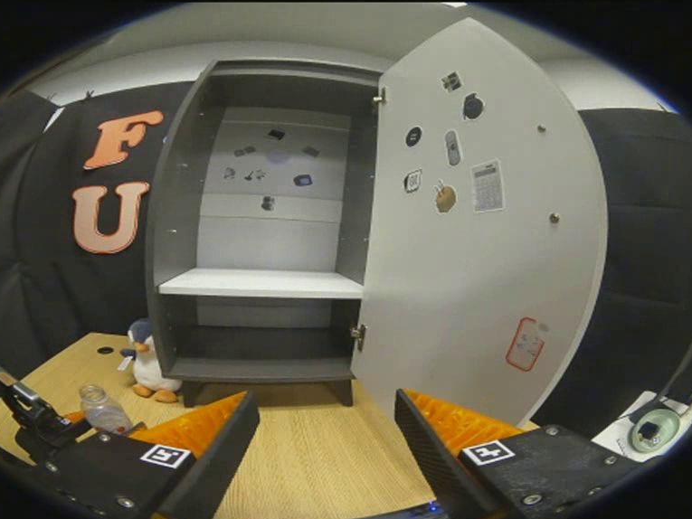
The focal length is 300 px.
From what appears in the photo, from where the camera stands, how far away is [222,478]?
0.069 m

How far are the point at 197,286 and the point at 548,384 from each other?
0.549 meters

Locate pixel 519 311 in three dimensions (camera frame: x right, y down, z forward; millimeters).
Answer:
(138, 42, 195)

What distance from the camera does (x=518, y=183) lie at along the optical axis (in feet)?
0.662

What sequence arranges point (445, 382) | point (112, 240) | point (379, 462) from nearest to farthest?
point (445, 382) < point (379, 462) < point (112, 240)

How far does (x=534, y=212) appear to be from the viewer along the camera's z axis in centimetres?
18.7

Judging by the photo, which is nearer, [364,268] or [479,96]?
[479,96]

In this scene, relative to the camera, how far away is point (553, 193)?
16.7cm

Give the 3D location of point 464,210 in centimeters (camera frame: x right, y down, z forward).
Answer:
(12.1, -5.9, 27.5)

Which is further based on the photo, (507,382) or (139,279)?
(139,279)

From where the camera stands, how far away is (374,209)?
0.520 metres

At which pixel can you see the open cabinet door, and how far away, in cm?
[478, 242], 25.2 cm

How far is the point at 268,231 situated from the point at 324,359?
1.358 feet

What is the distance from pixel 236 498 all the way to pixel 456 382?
0.443 meters

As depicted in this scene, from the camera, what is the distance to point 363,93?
620 mm

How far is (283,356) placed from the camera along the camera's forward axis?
66.6 centimetres

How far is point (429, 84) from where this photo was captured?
33.2 cm

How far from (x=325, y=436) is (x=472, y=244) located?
0.539 metres
